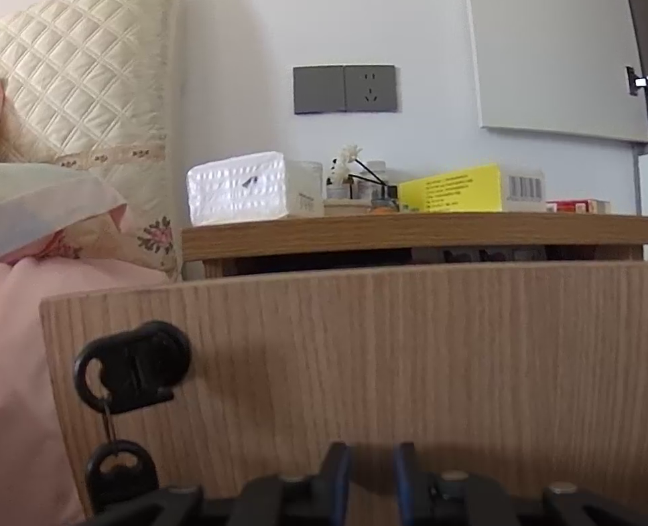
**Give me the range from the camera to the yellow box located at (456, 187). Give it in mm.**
441

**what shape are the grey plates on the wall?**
they're squarish, two of them side by side.

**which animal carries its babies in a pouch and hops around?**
a kangaroo

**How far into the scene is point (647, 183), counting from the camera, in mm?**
762

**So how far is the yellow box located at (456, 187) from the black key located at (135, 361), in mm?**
361

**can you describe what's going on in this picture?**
it's a close view of wooden furniture next to a bed with pink bedding. a wooden panel with a black-headed key in it fills the front, and a few small items like a white pack and a yellow box sit on the top behind it. the black gripper fingers show at the bottom edge.

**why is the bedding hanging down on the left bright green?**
it's not green, the bedding hanging down there is pink.

